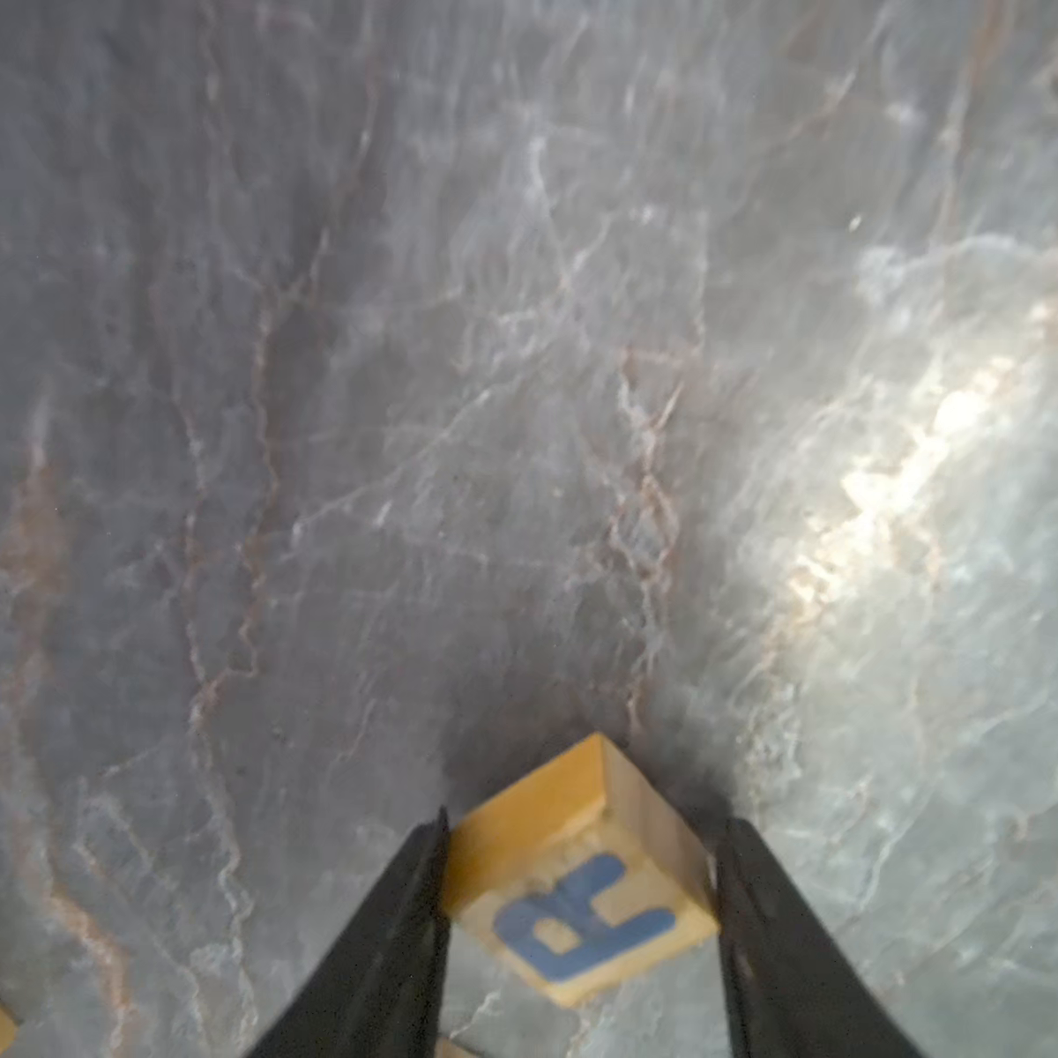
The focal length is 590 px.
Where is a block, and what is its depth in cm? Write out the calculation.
Location: (577, 868)
Edges: (482, 943), (679, 817)
Size in pixels = √((679 - 482)² + (943 - 817)²) = 234 px
Real size ≈ 3.4 cm
Depth = focal length · real size / size in pixels = 590 · 3.4 / 234 = 8.6 cm
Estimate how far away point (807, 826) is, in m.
0.10
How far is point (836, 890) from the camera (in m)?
0.10
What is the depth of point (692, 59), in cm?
6.5
